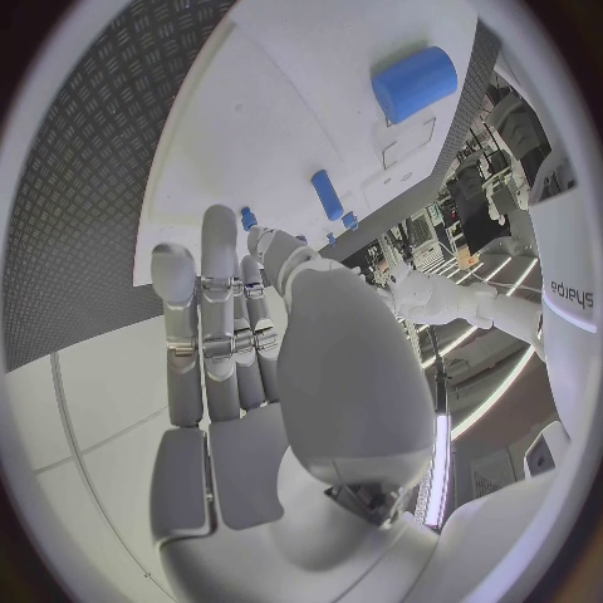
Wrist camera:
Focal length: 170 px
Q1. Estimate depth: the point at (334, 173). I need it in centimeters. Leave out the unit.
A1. 15.7

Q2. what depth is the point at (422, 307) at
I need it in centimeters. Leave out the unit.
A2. 39.7

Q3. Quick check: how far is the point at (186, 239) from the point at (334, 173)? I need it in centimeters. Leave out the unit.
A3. 16.1

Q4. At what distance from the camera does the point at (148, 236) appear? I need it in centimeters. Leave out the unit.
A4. 10.9

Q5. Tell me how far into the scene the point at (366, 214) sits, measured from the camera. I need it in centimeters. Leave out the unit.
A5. 31.4

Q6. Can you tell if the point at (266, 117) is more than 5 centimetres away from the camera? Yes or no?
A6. yes

